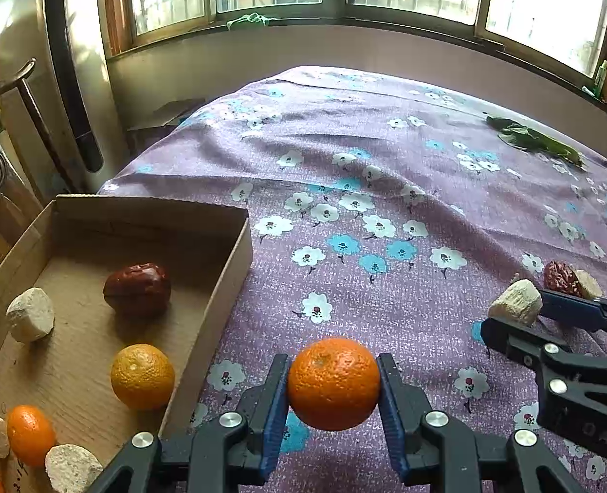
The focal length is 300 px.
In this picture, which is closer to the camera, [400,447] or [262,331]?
[400,447]

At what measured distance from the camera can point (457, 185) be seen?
0.26 metres

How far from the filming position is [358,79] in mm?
528

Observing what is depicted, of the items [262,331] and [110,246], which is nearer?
[262,331]

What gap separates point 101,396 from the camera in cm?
12.5

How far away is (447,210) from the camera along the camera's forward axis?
212 millimetres

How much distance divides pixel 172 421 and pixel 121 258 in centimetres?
14.1

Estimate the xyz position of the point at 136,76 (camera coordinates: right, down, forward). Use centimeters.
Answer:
(-101.1, -104.2, 137.3)

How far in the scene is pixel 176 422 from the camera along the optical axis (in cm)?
10.2

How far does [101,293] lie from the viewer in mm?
174

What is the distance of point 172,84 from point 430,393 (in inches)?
70.54

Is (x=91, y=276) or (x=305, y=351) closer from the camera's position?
(x=305, y=351)

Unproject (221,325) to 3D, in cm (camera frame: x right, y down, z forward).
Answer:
(-4.4, 4.1, 15.0)

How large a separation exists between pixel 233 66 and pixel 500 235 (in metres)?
1.45

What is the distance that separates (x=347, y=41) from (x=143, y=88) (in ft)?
3.92

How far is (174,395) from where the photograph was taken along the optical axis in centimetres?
9.9

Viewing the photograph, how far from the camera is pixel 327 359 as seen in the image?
3.94 inches

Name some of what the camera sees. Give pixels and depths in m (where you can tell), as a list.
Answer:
- red date (137,289): 0.148 m
- cardboard box (225,267)
